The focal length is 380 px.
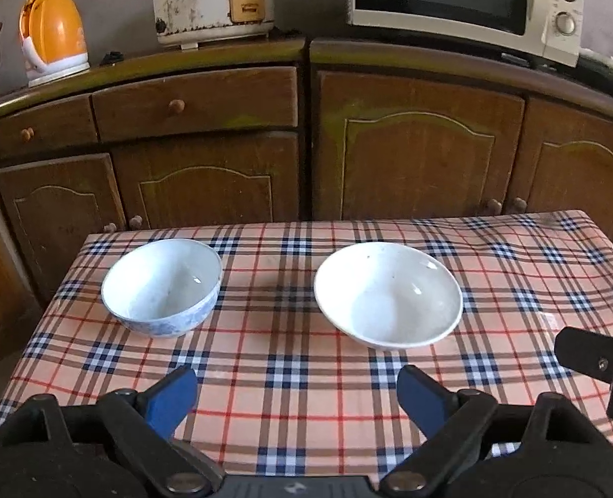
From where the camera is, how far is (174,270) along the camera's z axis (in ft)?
1.346

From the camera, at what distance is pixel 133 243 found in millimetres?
519

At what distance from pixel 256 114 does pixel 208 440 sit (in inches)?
19.26

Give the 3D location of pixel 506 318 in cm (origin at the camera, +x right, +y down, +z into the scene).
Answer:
(24.2, 7.9, 39.9)

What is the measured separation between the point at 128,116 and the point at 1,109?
0.356m

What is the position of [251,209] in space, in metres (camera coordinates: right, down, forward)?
(-0.107, -0.078, 0.720)

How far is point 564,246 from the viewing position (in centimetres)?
52.2

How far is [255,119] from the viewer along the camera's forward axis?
59.1 centimetres

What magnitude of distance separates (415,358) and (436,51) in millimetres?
488

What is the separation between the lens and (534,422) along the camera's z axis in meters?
0.069

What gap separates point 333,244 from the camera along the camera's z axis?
510 millimetres

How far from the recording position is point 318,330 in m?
0.390

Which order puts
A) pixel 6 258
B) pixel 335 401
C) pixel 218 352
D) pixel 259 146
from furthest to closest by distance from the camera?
pixel 6 258, pixel 259 146, pixel 218 352, pixel 335 401

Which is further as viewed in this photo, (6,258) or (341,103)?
(6,258)

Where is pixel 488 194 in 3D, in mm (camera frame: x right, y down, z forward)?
(348, -110, 654)

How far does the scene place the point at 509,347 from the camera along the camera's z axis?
0.366 m

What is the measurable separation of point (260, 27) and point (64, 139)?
18.15 inches

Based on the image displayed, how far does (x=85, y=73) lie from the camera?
56.4 cm

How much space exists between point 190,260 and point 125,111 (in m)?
0.365

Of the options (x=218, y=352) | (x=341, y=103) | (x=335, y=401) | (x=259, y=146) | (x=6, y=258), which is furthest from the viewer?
(x=6, y=258)

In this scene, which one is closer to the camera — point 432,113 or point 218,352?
point 218,352

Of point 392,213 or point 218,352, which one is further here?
point 392,213

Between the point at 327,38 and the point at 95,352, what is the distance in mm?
652
